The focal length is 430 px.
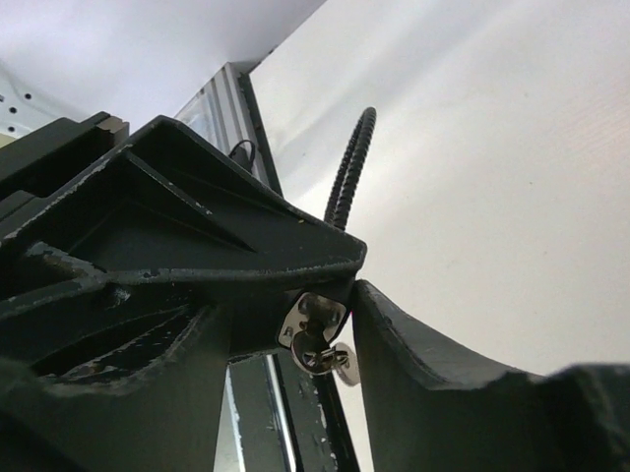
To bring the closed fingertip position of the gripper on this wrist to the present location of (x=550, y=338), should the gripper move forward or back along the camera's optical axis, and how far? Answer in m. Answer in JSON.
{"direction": "forward", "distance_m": 0.189}

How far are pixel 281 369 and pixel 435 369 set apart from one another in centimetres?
43.5

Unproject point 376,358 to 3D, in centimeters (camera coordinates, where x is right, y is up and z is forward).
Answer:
(1.5, -2.9, 10.2)

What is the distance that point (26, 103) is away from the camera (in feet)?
1.245

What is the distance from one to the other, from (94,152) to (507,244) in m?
0.347

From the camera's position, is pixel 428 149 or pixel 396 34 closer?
pixel 428 149

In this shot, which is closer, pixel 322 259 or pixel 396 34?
pixel 322 259

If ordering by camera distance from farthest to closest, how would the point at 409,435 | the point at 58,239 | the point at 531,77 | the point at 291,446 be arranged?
the point at 291,446
the point at 531,77
the point at 58,239
the point at 409,435

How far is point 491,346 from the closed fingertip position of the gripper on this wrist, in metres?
0.274

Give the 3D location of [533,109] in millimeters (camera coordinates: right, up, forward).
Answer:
(202, 117, 401)

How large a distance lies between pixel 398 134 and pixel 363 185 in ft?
0.226

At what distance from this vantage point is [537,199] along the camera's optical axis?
375 millimetres

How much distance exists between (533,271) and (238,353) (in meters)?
0.299

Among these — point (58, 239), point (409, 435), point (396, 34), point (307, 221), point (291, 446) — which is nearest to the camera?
point (409, 435)

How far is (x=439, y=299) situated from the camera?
401 millimetres

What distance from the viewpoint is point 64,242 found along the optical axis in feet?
0.334

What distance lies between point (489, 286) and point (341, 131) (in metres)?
0.270

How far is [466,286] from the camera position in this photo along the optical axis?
0.389m

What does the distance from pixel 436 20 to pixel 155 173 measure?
0.486 meters

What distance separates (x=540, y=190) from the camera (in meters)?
0.376

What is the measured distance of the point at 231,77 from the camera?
73.6cm

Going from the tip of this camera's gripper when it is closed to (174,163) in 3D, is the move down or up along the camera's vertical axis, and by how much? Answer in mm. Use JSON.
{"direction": "up", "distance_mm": 42}

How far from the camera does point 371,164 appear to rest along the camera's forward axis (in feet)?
1.630

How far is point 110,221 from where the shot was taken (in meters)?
0.116

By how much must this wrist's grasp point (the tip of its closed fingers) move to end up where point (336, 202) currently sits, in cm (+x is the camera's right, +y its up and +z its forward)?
(1.7, 3.1, 1.9)

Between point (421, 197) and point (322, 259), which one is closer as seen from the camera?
point (322, 259)

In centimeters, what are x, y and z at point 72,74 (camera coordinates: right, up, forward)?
(-41.0, 27.4, 69.0)
